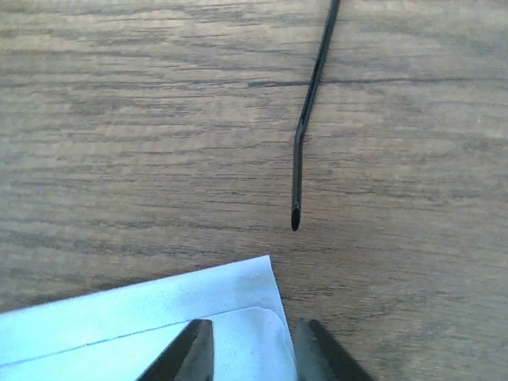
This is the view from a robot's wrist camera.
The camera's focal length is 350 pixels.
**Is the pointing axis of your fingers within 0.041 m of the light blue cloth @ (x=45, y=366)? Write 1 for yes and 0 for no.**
0

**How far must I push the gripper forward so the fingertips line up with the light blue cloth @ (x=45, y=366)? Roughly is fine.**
Approx. 2 cm

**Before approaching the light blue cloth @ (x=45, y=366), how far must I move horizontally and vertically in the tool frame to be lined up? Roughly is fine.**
8 cm left / 3 cm down

